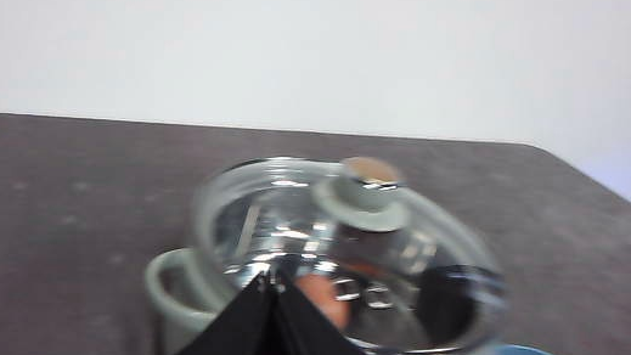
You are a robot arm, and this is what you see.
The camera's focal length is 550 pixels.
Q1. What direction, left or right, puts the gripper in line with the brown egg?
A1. right

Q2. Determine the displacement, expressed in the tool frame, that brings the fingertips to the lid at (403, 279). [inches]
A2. 4.7 inches to the right, then 7.3 inches down, then 12.4 inches forward

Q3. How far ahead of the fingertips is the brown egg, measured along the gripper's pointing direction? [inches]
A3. 11.0 inches

